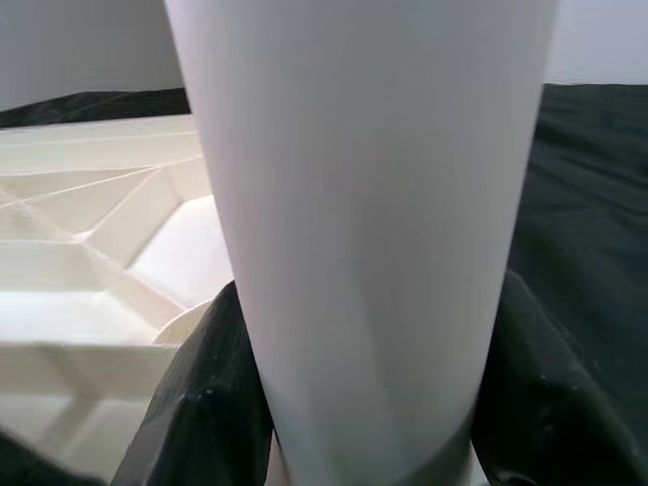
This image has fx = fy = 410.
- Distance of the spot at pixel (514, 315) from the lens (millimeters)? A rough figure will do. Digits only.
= 61
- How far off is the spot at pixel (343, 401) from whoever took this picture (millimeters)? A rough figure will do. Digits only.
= 56
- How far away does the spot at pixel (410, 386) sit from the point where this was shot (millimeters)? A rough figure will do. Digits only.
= 55
